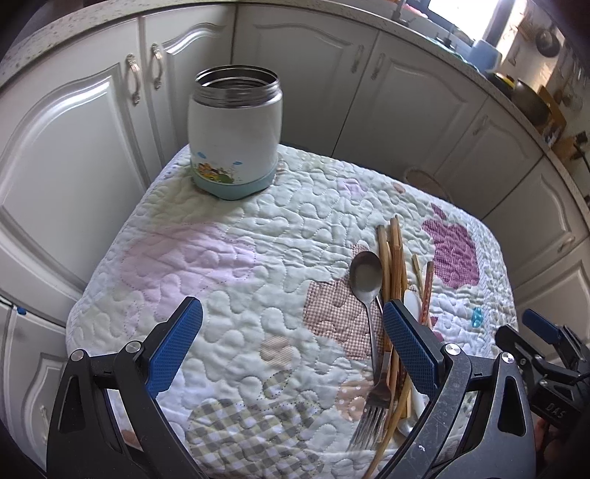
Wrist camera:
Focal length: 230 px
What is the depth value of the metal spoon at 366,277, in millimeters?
217
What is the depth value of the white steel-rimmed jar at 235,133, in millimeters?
179
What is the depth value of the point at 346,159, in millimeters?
901
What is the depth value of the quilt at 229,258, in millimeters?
208
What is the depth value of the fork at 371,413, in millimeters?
152
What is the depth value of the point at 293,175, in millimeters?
280
